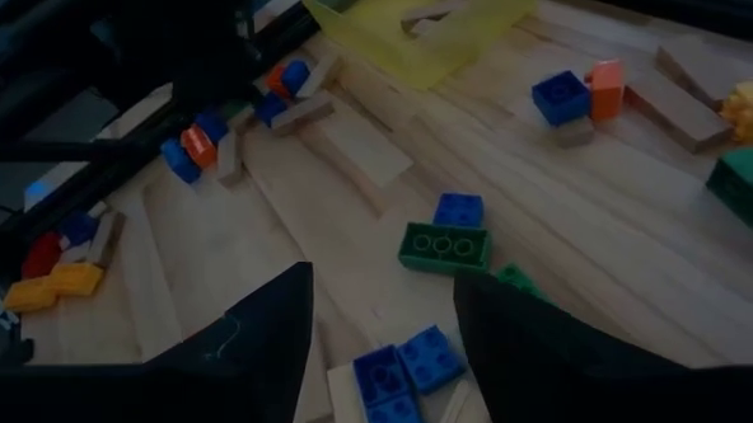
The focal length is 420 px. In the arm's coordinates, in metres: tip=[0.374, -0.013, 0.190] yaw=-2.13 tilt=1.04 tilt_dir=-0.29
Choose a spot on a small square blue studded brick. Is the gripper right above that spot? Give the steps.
Small square blue studded brick: at (429, 358)
Spot straight below the gripper: (502, 408)
Gap right in the image: about -0.037 m
Gap up in the image: about 0.030 m
Image right, in the arm's axes = (cos(yaw), sin(yaw)) = (cos(-2.13), sin(-2.13)) = (-0.531, -0.848)
Image up, in the arm's axes = (-sin(yaw), cos(yaw)) = (0.848, -0.531)
Move = gap right * image right + gap up * image up = -0.037 * (-0.531, -0.848) + 0.030 * (0.848, -0.531) = (0.045, 0.015) m
Goal = tip + move = (0.374, -0.013) + (0.045, 0.015) = (0.419, 0.002) m
Length of the move = sqrt(0.045^2 + 0.015^2) = 0.047 m
Lined up (within 0.02 m)? 0.047 >= 0.02, so no
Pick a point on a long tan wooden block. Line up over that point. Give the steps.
Long tan wooden block: at (697, 128)
Spot straight below the gripper: (502, 408)
Gap right in the image: about 0.170 m
Gap up in the image: about 0.168 m
Image right, in the arm's axes = (cos(yaw), sin(yaw)) = (cos(-2.13), sin(-2.13)) = (-0.531, -0.848)
Image up, in the arm's axes = (-sin(yaw), cos(yaw)) = (0.848, -0.531)
Move = gap right * image right + gap up * image up = 0.170 * (-0.531, -0.848) + 0.168 * (0.848, -0.531) = (0.052, -0.233) m
Goal = tip + move = (0.374, -0.013) + (0.052, -0.233) = (0.426, -0.246) m
Length of the move = sqrt(0.052^2 + (-0.233)^2) = 0.239 m
Lined up before the move (within 0.02 m)? 0.239 >= 0.02, so no
